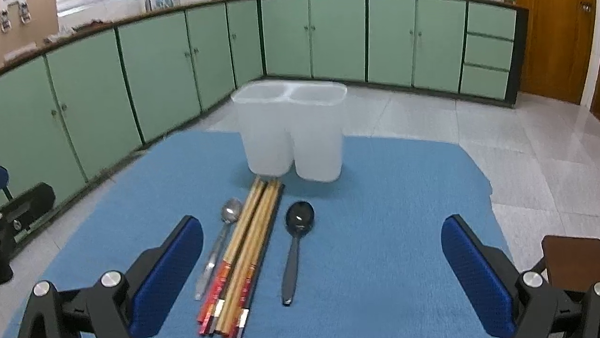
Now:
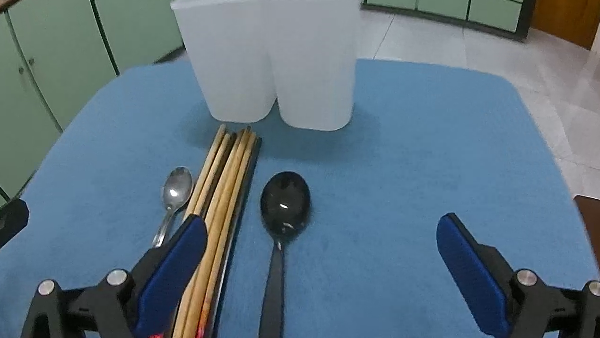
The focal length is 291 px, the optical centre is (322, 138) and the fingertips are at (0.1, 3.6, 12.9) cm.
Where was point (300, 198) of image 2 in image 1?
[309, 214]
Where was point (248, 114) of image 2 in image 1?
[277, 170]
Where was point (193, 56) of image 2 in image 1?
[243, 133]
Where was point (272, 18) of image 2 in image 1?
[295, 114]
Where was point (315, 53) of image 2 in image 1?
[319, 135]
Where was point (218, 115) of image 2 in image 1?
[255, 170]
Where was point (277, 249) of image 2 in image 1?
[295, 240]
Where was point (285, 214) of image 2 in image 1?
[300, 222]
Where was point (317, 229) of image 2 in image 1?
[319, 232]
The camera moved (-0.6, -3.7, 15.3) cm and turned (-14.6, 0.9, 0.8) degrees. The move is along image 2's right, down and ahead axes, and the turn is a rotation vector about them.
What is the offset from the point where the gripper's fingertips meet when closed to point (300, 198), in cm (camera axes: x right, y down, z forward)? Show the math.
Same point in image 1: (309, 214)
Lens distortion: small
Corrected for the turn = (309, 214) rotated by (14.6, -0.9, -0.8) degrees = (305, 138)
Shift in y = 138 - 198 = -60 px
Pixels from centre = 138 - 138 = 0 px
Depth = (focal length · move down - pixels from centre · move ahead) / shift = (291 · (-3.7) - 0 · 15.3) / (-60) = (-1076.7 - 0) / (-60) = -1076.7 / (-60) = 17.9 cm
Right of the camera = (x - centre x) · depth / focal length = (300 - 322) · 17.9 / 291 = -1.4 cm
Down from the camera = (y - centre y) · depth / focal length = (198 - 138) · 17.9 / 291 = 3.7 cm
From the fingertips = (right, down, depth) - fingertips = (-1.4, 3.7, 17.9) - (0.1, 3.6, 12.9) = (-1.5, 0.1, 5.0) cm
Between the fingers? no
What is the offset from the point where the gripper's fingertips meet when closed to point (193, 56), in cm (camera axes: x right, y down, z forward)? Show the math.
Same point in image 1: (243, 133)
Lens distortion: too large to triangulate
Depth ≈ 21.5 cm
Right of the camera ≈ -10.6 cm
Down from the camera ≈ -6.8 cm
From the fingertips = (right, down, depth) - fingertips = (-10.6, -6.8, 21.5) - (0.1, 3.6, 12.9) = (-10.7, -10.4, 8.6) cm
Between the fingers? no
